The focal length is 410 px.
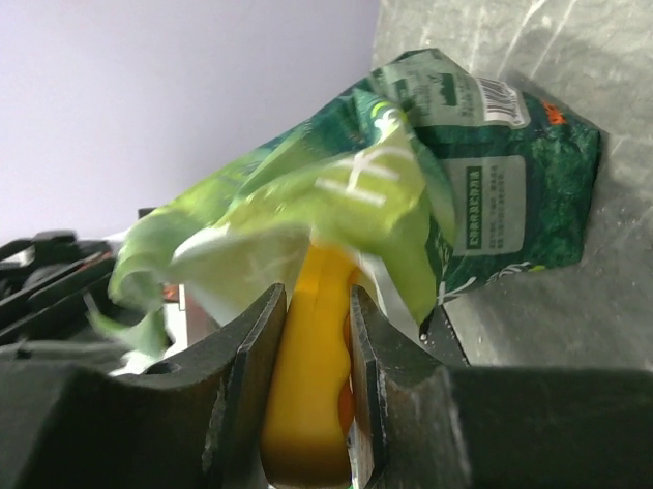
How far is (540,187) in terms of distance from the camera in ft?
0.567

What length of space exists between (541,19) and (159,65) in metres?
0.515

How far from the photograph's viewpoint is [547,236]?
179mm

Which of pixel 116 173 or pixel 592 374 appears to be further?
pixel 116 173

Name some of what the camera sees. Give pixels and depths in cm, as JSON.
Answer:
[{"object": "crinkly green bag", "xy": [501, 194], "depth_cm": 17.4}, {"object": "scoop", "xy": [317, 380], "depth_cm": 10.3}]

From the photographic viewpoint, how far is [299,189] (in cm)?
15.9

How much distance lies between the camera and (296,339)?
4.54 inches

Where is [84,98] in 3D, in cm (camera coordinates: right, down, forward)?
(-35.1, -21.1, 58.7)

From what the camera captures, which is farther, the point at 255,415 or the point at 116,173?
the point at 116,173

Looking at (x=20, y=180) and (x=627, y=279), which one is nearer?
(x=627, y=279)

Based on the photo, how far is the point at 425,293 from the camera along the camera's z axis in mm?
151

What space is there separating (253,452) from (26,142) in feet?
2.383

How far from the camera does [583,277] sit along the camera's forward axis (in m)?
0.185

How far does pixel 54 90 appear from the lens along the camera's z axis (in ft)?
1.893

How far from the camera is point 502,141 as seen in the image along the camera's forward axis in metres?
0.170

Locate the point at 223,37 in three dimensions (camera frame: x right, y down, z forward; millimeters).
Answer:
(-141, -282, 551)

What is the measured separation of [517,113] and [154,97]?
1.828 ft

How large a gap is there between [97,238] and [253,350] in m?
0.761
